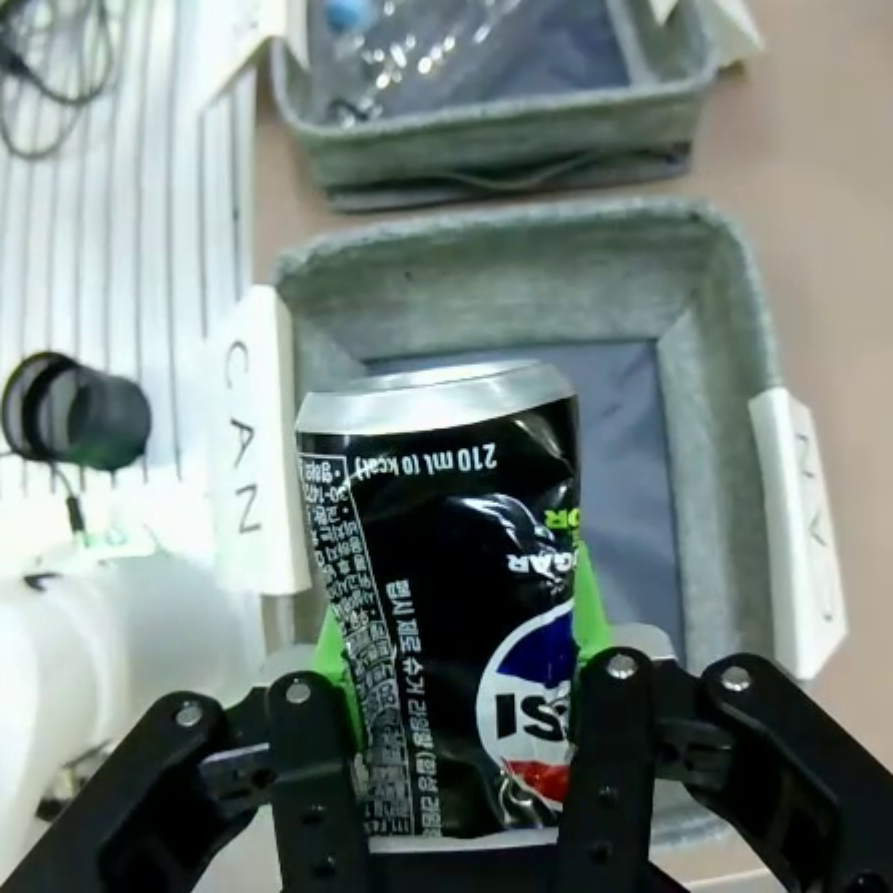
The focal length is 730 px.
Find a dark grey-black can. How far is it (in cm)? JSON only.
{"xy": [447, 575], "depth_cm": 10.9}
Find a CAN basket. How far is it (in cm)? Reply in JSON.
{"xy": [721, 343], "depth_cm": 34.5}
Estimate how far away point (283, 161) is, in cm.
42.5
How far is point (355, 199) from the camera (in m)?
0.405
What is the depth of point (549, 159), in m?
0.368
